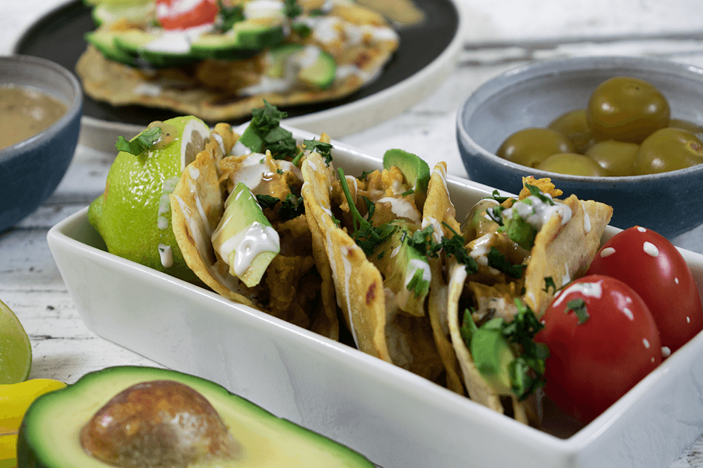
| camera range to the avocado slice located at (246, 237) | 314 mm |
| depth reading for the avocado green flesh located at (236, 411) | 293 mm |
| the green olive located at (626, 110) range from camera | 410 mm |
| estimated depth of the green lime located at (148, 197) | 337 mm |
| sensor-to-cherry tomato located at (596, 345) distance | 285 mm |
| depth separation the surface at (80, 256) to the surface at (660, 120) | 69 mm |
